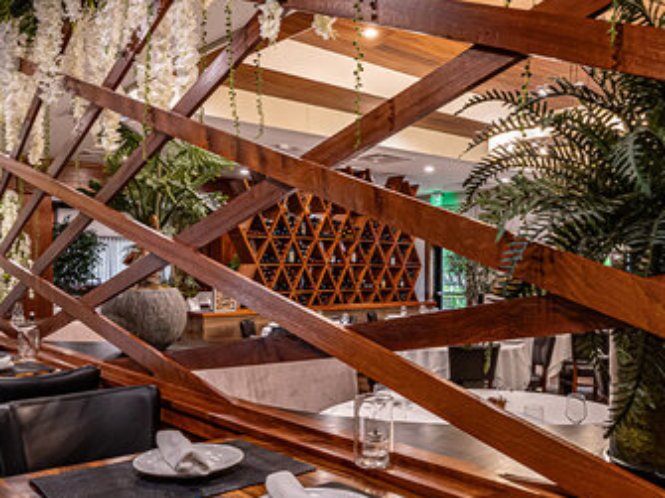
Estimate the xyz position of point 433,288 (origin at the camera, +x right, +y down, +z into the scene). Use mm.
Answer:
(2004, 806, 12539)

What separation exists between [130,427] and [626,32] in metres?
1.73

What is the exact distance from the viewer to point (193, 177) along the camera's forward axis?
3.11 m

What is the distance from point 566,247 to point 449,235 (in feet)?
0.86

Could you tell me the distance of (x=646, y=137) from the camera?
1101 mm

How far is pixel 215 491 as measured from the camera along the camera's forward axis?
4.57 feet

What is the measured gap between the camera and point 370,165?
8.93 metres

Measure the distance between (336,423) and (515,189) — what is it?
106 centimetres

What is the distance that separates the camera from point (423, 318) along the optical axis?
1565mm

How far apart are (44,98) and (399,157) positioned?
5157mm

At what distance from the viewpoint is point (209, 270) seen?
223 cm

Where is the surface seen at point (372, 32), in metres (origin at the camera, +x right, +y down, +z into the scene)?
(0.30, -1.50, 4.69)

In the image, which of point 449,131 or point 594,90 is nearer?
point 594,90

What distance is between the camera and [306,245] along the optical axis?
29.2 feet

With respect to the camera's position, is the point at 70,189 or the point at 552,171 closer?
the point at 552,171

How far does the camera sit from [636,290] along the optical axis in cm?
107

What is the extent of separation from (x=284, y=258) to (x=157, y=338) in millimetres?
5617

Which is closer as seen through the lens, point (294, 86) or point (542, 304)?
point (542, 304)

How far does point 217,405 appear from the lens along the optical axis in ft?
7.15

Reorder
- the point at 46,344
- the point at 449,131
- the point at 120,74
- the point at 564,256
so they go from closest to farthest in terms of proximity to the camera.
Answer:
the point at 564,256 → the point at 120,74 → the point at 46,344 → the point at 449,131

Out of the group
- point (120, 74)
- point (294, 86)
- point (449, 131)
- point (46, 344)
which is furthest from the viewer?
point (449, 131)

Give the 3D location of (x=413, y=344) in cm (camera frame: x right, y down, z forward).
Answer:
(20, 23, 155)

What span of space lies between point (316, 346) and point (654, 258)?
90cm
